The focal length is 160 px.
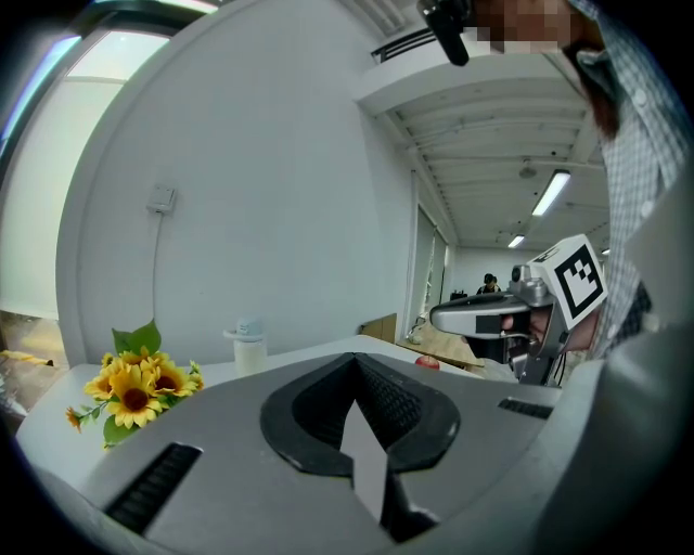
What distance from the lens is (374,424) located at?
0.075m

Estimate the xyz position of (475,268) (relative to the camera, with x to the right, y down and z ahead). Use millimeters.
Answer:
(3675, -240, 4084)

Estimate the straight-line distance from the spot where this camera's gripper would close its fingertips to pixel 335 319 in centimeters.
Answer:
85.9

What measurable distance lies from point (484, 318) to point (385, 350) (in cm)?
58.9

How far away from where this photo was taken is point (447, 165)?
1.680m

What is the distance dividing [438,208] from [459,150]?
1222 mm

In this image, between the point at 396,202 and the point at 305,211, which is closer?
the point at 305,211

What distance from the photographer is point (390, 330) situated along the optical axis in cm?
149.9

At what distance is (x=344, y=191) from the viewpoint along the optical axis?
0.900m

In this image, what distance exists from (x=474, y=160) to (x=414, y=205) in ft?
3.273

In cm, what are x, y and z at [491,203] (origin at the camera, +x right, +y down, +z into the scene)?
(249.7, -129.1, 218.9)

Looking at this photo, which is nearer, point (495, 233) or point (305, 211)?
point (305, 211)

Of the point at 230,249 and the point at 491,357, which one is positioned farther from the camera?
the point at 230,249

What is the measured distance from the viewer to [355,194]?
0.976 metres

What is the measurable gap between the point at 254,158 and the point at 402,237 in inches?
55.13

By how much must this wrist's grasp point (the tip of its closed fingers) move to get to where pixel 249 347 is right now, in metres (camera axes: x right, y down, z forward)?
(-0.242, 0.114, 0.222)

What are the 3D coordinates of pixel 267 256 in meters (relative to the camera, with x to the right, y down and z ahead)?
(-0.330, -0.081, 0.613)

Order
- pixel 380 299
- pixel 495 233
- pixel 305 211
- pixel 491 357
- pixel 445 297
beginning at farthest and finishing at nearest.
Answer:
pixel 445 297
pixel 495 233
pixel 380 299
pixel 305 211
pixel 491 357

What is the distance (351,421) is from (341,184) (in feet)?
3.384

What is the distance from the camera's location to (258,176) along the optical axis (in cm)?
54.0

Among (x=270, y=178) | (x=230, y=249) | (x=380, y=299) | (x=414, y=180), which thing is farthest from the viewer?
(x=414, y=180)

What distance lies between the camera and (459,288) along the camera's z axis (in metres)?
4.335

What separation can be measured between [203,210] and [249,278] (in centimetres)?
29.3

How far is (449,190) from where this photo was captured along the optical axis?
2221 millimetres

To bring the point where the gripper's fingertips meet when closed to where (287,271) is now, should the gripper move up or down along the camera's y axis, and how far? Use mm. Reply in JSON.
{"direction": "up", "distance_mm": 75}

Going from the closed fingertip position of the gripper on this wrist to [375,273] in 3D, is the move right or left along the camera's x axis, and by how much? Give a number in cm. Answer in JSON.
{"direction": "right", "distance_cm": 19.2}

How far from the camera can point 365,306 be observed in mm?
1168
